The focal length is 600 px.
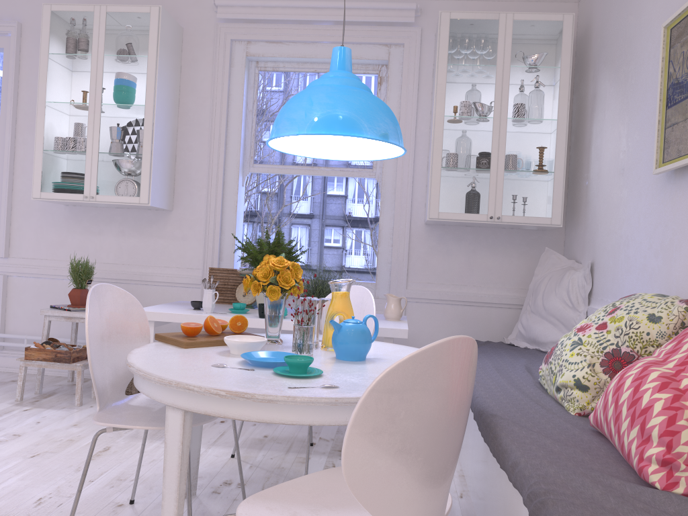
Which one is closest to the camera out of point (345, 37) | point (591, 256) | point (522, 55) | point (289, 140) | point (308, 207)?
point (289, 140)

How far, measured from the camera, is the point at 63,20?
3.94m

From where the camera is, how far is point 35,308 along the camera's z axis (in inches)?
172

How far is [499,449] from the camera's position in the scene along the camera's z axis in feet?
5.67

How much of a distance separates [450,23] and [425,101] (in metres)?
0.56

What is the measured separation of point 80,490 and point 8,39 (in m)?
3.94

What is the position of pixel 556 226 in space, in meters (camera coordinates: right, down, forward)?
(1.30, -0.20, 3.65)

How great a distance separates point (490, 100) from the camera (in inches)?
145

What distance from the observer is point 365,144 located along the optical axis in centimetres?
264

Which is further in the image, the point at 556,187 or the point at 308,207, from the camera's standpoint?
the point at 308,207

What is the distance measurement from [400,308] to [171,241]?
5.90 ft

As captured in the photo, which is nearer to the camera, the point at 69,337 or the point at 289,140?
the point at 289,140

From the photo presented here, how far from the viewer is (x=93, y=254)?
4334 millimetres

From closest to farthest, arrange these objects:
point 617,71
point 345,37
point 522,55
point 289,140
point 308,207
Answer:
point 289,140 < point 617,71 < point 522,55 < point 345,37 < point 308,207

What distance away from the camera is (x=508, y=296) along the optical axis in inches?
159

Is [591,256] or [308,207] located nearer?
[591,256]

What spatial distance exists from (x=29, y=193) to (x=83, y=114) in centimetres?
89

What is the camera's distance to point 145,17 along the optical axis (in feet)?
12.8

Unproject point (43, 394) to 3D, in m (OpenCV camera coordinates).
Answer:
(-1.90, 0.86, 3.77)

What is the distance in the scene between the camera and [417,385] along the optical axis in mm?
1070

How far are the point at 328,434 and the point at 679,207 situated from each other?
80.6 inches

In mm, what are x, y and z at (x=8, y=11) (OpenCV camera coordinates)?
(-2478, -1818, 4400)

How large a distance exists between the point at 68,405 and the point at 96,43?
2320mm
